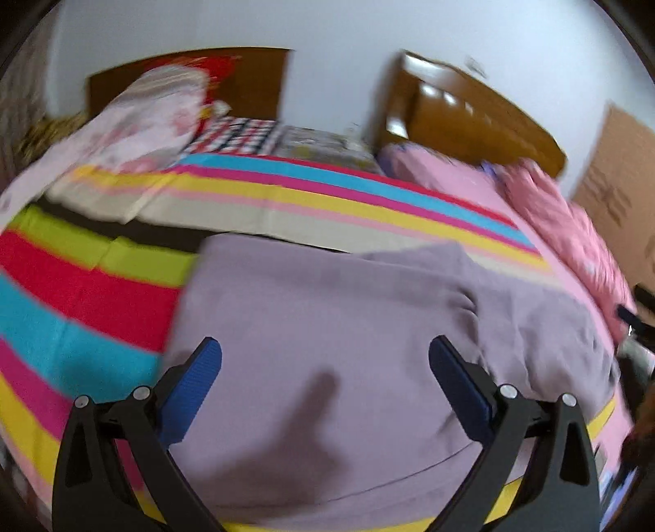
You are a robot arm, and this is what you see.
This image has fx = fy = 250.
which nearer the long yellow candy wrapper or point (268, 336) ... not in view
dark wooden headboard pixel ... (254, 81)
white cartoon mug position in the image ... not in frame
the pale floral quilt seen at (143, 118) z-depth ... 72.8 cm
pixel of the checked pillow ... (237, 137)
